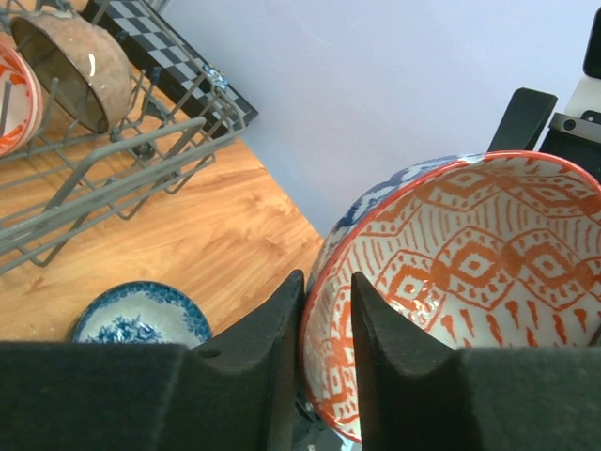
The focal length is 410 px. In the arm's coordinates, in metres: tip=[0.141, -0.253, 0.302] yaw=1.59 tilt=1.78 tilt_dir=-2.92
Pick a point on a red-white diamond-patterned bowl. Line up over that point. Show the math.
Red-white diamond-patterned bowl: at (485, 249)
Going straight down, the gripper lands at: (326, 280)
Offset right in the image ≈ 0.053 m
Offset up in the image ≈ 0.026 m
Image right, in the arm's axes = (cos(yaw), sin(yaw)) = (cos(1.59), sin(1.59)) = (-0.019, 1.000)
Image up, in the arm's axes = (-sin(yaw), cos(yaw)) = (-1.000, -0.019)
Move = offset right × image right + offset up × image up = 0.053 × (-0.019, 1.000) + 0.026 × (-1.000, -0.019) = (-0.027, 0.053) m
Goal = tip + move = (0.141, -0.253) + (-0.027, 0.053) = (0.114, -0.200) m
Length of the move = √((-0.027)² + 0.053²) = 0.059 m
Lined up already (within 0.02 m)? 0.059 ≥ 0.02, so no
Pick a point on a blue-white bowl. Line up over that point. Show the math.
Blue-white bowl: at (143, 312)
Going straight down, the gripper lands at: (326, 280)
Offset right in the image ≈ -0.011 m
Offset up in the image ≈ 0.142 m, after correcting for the viewing angle (in raw pixels, the point is below the landing spot)
Image right, in the arm's axes = (cos(yaw), sin(yaw)) = (cos(1.59), sin(1.59)) = (-0.019, 1.000)
Image up, in the arm's axes = (-sin(yaw), cos(yaw)) = (-1.000, -0.019)
Move = offset right × image right + offset up × image up = -0.011 × (-0.019, 1.000) + 0.142 × (-1.000, -0.019) = (-0.142, -0.014) m
Goal = tip + move = (0.141, -0.253) + (-0.142, -0.014) = (-0.001, -0.267) m
Length of the move = √((-0.142)² + (-0.014)²) = 0.143 m
Lined up already (within 0.02 m)? 0.143 ≥ 0.02, so no
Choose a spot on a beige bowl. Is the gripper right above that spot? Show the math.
Beige bowl: at (70, 51)
Going straight down, the gripper lands at: (326, 280)
Offset right in the image ≈ -0.202 m
Offset up in the image ≈ 0.290 m
Image right, in the arm's axes = (cos(yaw), sin(yaw)) = (cos(1.59), sin(1.59)) = (-0.019, 1.000)
Image up, in the arm's axes = (-sin(yaw), cos(yaw)) = (-1.000, -0.019)
Move = offset right × image right + offset up × image up = -0.202 × (-0.019, 1.000) + 0.290 × (-1.000, -0.019) = (-0.286, -0.208) m
Goal = tip + move = (0.141, -0.253) + (-0.286, -0.208) = (-0.145, -0.461) m
Length of the move = √((-0.286)² + (-0.208)²) = 0.354 m
Lined up (within 0.02 m)? 0.354 ≥ 0.02, so no
